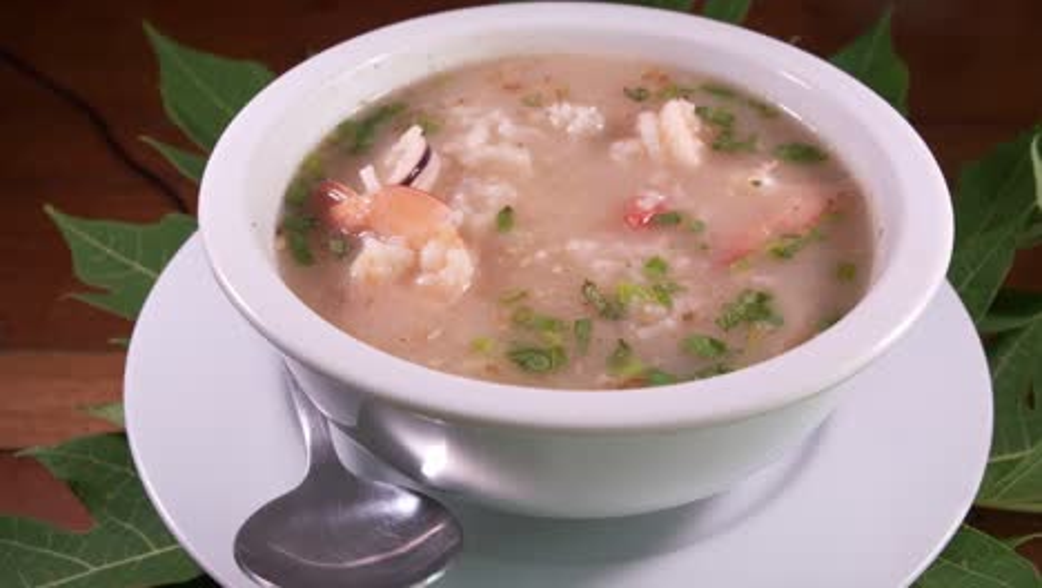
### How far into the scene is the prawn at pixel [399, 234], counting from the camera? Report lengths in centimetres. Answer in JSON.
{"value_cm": 43.9}

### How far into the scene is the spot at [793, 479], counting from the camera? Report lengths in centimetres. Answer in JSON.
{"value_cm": 41.8}

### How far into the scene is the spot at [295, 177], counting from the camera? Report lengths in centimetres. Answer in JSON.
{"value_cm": 46.1}

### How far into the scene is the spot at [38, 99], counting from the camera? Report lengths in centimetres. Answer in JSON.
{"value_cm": 65.0}

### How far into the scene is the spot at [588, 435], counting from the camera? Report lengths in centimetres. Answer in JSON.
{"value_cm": 37.4}

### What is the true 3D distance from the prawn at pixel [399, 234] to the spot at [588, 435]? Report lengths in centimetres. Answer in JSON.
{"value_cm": 8.6}

